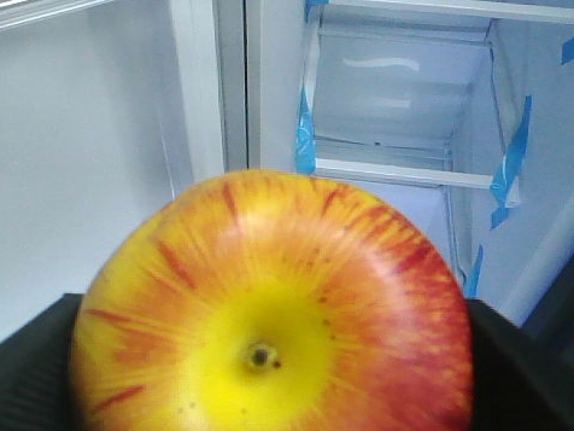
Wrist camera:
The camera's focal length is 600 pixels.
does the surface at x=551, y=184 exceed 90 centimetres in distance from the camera Nope.
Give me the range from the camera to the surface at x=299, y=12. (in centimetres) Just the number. 57.0
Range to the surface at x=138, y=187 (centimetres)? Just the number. 47.4
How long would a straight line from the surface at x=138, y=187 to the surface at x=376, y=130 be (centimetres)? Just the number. 75.1
